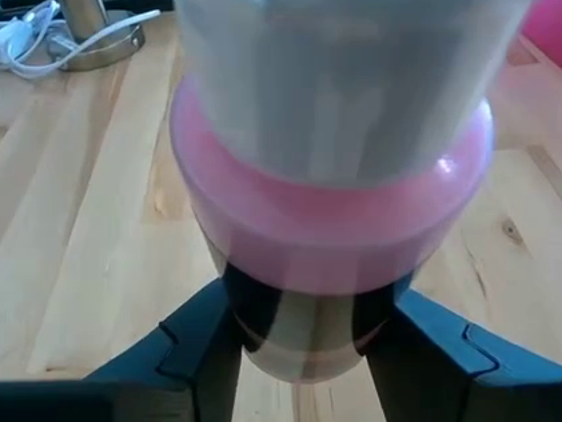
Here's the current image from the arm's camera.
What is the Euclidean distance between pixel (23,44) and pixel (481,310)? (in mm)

464

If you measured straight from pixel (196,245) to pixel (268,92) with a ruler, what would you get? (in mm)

219

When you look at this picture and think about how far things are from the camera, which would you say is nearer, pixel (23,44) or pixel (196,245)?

pixel (196,245)

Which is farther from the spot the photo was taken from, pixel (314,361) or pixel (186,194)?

pixel (186,194)

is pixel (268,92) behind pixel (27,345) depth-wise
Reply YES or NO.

NO

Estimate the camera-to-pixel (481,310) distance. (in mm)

211

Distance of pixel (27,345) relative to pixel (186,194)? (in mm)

125

